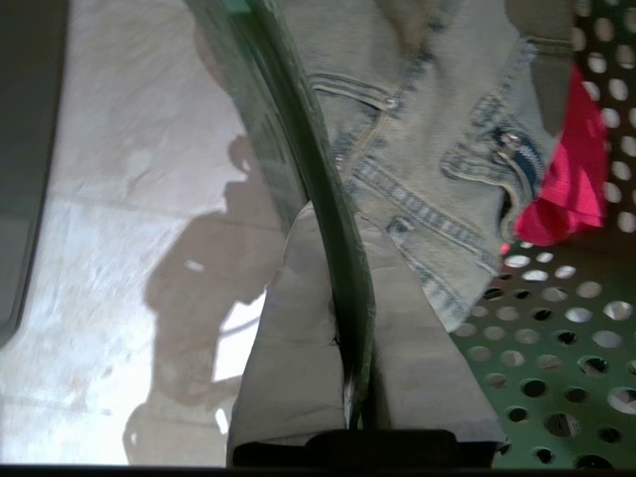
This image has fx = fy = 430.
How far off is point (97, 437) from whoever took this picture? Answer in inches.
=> approximately 12.3 in
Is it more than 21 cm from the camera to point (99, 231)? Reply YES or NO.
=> YES
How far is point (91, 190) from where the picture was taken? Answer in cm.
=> approximately 28.7 cm
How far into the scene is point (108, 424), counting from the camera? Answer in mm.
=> approximately 314 mm
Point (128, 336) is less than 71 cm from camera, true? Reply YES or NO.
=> YES
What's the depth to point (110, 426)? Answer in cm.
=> approximately 31.4 cm
